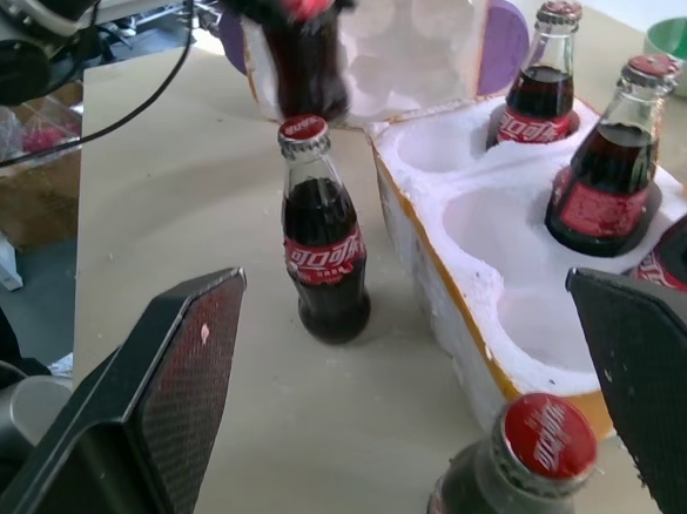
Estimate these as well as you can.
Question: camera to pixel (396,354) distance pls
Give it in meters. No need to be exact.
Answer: 0.35 meters.

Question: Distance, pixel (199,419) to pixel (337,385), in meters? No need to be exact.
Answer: 0.27 meters.

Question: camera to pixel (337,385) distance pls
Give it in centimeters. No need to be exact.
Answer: 34 centimeters.

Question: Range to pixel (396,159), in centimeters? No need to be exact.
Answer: 34 centimeters.

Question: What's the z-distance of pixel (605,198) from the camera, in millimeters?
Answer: 278 millimeters.

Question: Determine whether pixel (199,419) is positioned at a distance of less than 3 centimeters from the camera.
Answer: Nope.

